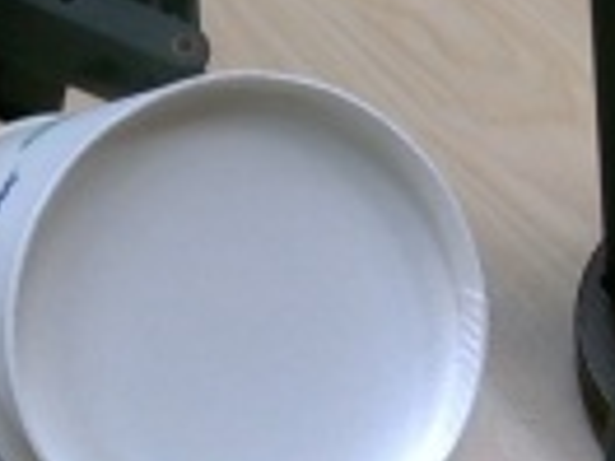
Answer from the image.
Give the 3D distance separating the surface at (x=528, y=365) and the surface at (x=435, y=267). 13.9 cm
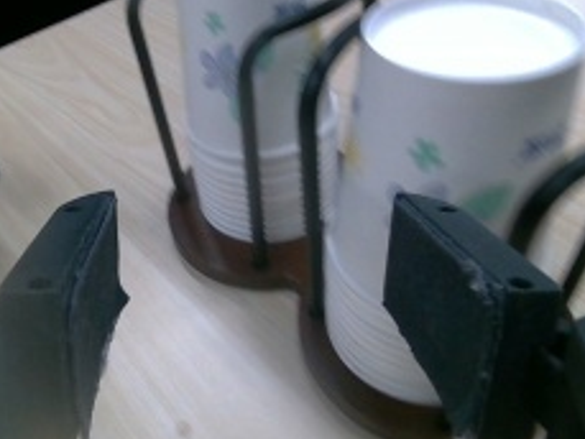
Give the 3D distance separating the surface at (x=180, y=368) and the surface at (x=476, y=195). 14.8 cm
